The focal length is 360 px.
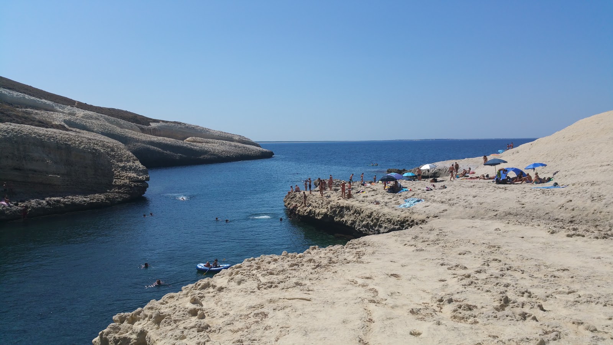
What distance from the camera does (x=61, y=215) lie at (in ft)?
112

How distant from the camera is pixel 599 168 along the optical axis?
24.4m

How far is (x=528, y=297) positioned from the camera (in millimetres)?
9633

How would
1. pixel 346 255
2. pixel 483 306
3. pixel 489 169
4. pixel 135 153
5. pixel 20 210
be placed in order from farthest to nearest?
pixel 135 153 → pixel 489 169 → pixel 20 210 → pixel 346 255 → pixel 483 306

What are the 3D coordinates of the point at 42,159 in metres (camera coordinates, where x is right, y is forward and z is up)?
(-26.71, 36.88, 1.34)

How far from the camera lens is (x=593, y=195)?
18531 millimetres

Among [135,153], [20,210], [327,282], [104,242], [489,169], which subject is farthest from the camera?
[135,153]

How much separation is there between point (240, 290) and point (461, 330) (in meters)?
6.50

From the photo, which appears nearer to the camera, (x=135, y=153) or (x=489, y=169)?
(x=489, y=169)

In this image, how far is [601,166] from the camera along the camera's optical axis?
2488 cm

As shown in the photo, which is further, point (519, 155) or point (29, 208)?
point (519, 155)

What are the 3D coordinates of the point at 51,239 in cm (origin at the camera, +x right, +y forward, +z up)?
(-1831, 2614, -482)

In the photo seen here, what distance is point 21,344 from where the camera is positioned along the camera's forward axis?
1307 cm

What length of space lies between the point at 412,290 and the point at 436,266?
2.66 meters

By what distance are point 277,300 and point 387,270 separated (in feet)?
14.5

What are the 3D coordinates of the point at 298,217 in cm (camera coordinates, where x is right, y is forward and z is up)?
(-68, 3172, -388)

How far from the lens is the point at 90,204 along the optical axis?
36781 millimetres

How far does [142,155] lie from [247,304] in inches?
3044

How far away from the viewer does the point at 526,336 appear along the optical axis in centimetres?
761

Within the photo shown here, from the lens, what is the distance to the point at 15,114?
45500 mm

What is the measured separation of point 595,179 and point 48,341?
93.4 feet

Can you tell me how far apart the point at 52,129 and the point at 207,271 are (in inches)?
1425

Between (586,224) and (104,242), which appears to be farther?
(104,242)
